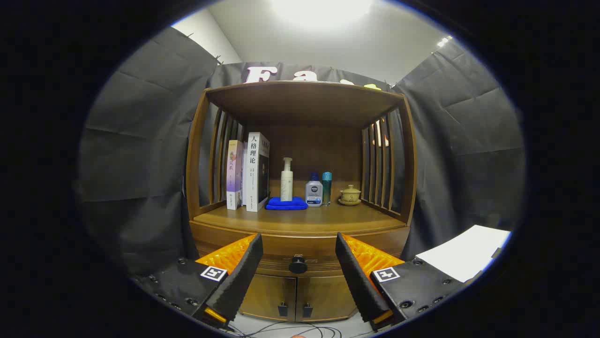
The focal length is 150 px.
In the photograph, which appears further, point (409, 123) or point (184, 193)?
point (184, 193)

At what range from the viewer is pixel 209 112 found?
79.7cm

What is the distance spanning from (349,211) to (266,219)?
0.881 feet

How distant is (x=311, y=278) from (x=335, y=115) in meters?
0.583

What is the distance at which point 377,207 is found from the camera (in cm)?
47.2

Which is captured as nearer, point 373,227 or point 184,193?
point 373,227

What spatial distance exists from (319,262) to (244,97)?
52.8cm

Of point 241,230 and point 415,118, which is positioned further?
point 415,118

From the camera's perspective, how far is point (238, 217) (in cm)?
36.8

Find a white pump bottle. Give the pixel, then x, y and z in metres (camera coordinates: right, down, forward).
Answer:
(286, 180), at (-0.060, 0.022, 0.550)

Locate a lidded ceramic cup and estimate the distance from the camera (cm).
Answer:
[350, 194], 54.8 cm

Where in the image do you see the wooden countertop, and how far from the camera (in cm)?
(328, 216), 42.2 cm

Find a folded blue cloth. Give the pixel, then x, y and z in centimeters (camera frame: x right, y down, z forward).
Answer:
(285, 203), at (-5.7, 10.5, 48.7)

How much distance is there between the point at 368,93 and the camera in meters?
0.325

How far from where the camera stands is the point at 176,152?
68.5cm

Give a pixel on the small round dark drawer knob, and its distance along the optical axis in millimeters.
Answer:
(297, 265), 247 millimeters

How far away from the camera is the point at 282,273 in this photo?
0.923ft

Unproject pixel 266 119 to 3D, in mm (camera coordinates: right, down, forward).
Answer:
(-146, -255, 560)

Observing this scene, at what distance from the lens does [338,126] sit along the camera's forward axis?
62.9cm

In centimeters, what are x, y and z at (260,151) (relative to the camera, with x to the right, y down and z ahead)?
(-13.5, -8.4, 46.3)

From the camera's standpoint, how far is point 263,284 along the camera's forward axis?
0.911 feet

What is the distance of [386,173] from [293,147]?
39.8cm
